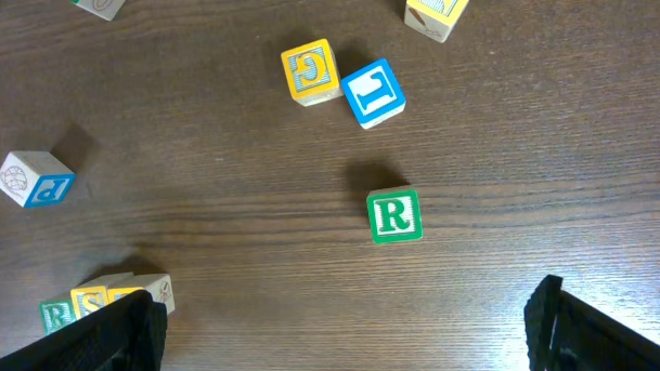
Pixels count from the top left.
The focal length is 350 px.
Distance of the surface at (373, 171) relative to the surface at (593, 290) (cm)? 16.2 centimeters
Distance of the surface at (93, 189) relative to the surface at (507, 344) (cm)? 33.1 centimeters
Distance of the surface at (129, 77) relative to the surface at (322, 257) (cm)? 20.1 centimeters
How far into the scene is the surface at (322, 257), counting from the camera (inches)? 10.0 inches
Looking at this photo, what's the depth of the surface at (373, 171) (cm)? 24.4 centimeters
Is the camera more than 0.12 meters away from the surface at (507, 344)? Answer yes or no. yes
